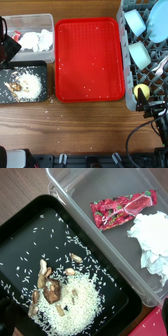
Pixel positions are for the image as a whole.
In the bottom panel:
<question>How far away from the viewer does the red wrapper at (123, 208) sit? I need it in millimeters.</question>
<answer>292 millimeters</answer>
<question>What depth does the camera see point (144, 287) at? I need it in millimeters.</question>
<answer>206 millimeters</answer>
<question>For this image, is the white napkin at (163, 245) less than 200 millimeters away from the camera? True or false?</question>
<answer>False</answer>
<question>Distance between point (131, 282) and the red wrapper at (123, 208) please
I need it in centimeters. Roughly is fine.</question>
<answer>14 centimeters</answer>
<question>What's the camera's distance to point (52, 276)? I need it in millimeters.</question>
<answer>291 millimeters</answer>
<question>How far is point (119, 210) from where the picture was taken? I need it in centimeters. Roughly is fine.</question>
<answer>29 centimeters</answer>
